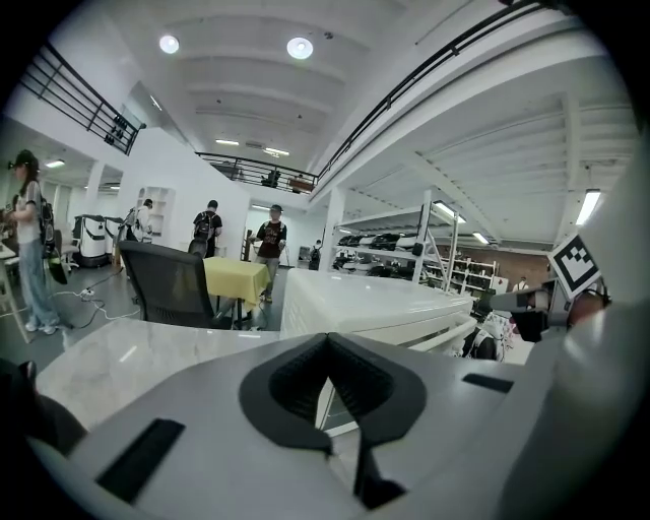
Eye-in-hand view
Query: Tell me how far into the scene the surface at (230, 256) sits, measured from the camera.
Result: 3.14 meters.
Query: What is the depth value of the oven at (376, 306)?
Result: 0.19 meters.
Query: How far from the camera would you say the surface at (359, 188) is?
Result: 3.25 meters.
Query: What's the camera's distance to the surface at (379, 245)?
Result: 1.72 meters.
